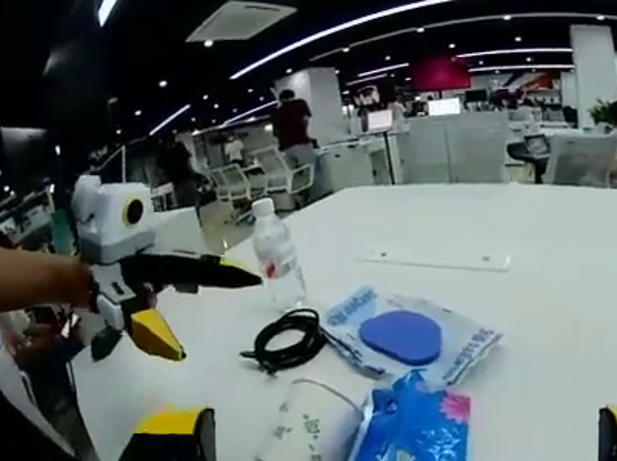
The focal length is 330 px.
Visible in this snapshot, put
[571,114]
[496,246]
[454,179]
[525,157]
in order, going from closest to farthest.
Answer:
[496,246] < [454,179] < [525,157] < [571,114]

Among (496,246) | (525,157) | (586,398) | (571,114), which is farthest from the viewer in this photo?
(571,114)

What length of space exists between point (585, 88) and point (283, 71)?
520.9 cm

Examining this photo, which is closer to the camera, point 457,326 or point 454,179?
point 457,326

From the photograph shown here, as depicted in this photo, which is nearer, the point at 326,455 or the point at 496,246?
the point at 326,455

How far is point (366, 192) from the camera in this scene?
120.9 centimetres

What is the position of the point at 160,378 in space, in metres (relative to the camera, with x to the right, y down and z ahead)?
(-0.247, 0.215, 0.433)

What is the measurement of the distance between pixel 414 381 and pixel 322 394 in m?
0.083

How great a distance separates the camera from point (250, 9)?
8.957 feet

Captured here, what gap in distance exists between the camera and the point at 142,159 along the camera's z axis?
5755mm

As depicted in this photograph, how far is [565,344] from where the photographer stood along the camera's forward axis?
261mm

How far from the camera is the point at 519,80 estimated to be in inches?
174.70

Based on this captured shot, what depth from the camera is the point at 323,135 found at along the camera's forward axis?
5739 millimetres

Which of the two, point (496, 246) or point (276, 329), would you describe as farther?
point (496, 246)

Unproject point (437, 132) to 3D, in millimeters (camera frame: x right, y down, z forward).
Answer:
(485, -397, 1161)

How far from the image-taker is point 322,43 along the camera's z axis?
489.1cm

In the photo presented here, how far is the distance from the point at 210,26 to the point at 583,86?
5042mm

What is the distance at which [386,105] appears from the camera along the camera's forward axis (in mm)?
3619

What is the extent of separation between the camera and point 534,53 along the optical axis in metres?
4.015

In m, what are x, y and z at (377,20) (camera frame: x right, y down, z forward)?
(0.810, -3.273, 4.175)

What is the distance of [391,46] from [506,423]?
20.671 feet

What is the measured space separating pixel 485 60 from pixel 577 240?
592.1 cm

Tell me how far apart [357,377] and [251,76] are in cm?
627.7
